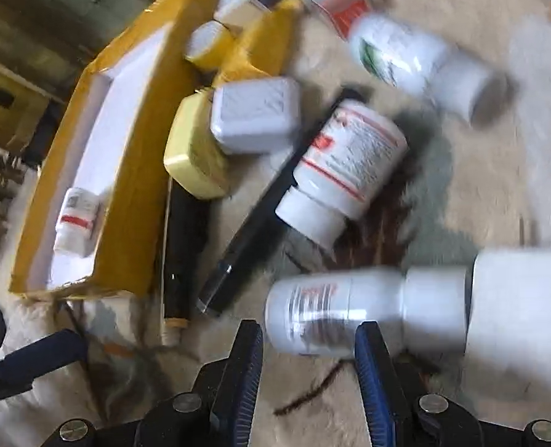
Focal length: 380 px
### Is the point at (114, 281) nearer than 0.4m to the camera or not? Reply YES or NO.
YES

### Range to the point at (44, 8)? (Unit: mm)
1461mm

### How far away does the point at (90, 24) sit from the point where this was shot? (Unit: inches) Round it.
62in

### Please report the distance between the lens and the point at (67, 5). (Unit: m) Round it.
1.44m

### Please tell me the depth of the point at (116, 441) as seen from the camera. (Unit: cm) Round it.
7cm

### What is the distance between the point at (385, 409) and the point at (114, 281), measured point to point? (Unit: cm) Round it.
24cm

